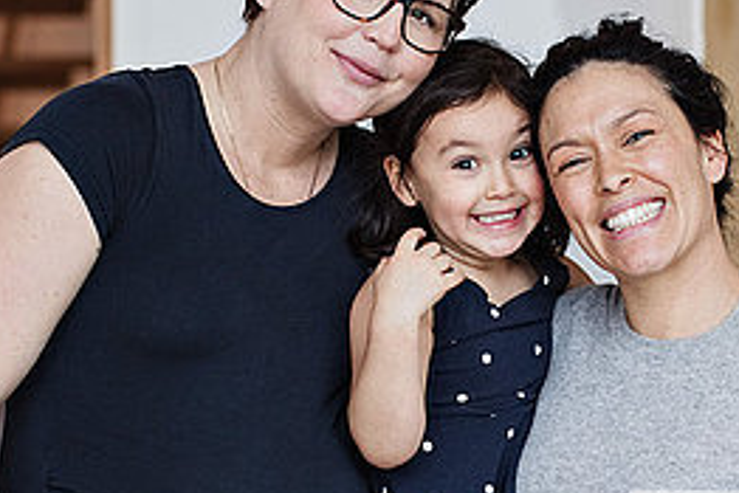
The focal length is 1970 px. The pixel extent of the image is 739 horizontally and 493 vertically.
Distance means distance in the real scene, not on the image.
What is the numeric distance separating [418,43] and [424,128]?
5.3 inches

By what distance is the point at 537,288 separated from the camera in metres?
2.09

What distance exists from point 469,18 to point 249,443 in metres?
1.27

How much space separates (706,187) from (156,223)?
1.72ft

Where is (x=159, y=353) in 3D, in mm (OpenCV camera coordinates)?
(-199, 102, 1878)

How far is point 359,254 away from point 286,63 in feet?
0.73

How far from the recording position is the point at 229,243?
6.24 feet

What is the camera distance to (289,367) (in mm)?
1929

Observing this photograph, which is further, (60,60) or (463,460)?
(60,60)

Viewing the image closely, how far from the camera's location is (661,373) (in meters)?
1.87

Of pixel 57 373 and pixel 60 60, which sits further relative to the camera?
pixel 60 60

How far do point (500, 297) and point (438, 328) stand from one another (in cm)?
7

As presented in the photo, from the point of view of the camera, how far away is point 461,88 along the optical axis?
1986 mm

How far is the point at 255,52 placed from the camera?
1.94 meters

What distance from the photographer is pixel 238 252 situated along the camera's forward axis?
191 cm

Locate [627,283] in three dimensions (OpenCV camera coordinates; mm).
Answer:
(250, 35, 1899)

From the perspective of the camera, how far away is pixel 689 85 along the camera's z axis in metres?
1.89

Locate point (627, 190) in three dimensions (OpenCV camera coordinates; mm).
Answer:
(240, -53, 1830)

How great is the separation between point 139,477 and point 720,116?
2.17 feet

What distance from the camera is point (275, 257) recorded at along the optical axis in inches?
75.9
